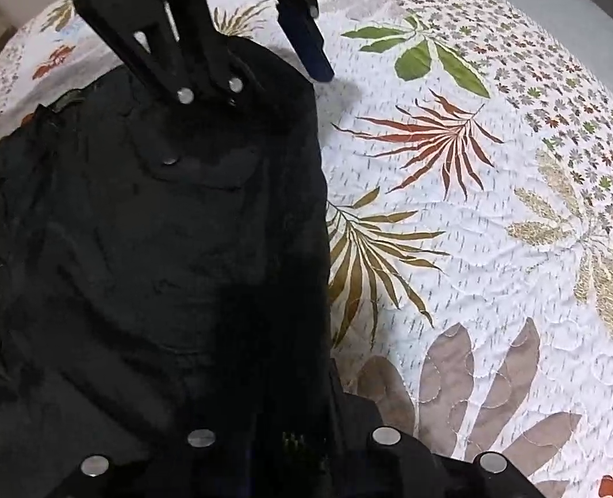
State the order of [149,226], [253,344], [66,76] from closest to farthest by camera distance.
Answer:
[253,344], [149,226], [66,76]

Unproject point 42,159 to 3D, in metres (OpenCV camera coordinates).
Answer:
(-0.193, -0.072, 0.204)

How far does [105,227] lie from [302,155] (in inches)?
4.60

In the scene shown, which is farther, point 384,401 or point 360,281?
point 360,281

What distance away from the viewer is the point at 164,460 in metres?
0.062

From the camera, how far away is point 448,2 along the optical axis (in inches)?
11.54

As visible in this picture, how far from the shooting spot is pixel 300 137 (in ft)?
0.648

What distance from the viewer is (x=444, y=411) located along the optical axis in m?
0.150

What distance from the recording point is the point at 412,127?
8.68 inches

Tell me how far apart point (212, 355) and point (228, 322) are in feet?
0.055

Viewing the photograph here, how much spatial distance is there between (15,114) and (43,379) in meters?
0.316

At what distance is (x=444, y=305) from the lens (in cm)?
17.2

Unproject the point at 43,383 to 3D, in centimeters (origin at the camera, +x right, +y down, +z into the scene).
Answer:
(-13.6, 6.7, 13.7)

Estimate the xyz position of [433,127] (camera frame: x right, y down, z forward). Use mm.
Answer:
(85, -83, 220)

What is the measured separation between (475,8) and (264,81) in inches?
10.68

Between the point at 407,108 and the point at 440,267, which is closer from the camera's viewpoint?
the point at 440,267

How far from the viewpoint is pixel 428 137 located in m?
0.217

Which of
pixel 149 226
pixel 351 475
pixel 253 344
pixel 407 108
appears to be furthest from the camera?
pixel 407 108

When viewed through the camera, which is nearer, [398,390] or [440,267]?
[398,390]

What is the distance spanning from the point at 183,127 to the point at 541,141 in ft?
0.819

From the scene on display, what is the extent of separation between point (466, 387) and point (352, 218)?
108 mm

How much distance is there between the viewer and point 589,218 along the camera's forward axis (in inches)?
7.36

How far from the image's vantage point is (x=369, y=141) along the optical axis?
217 mm
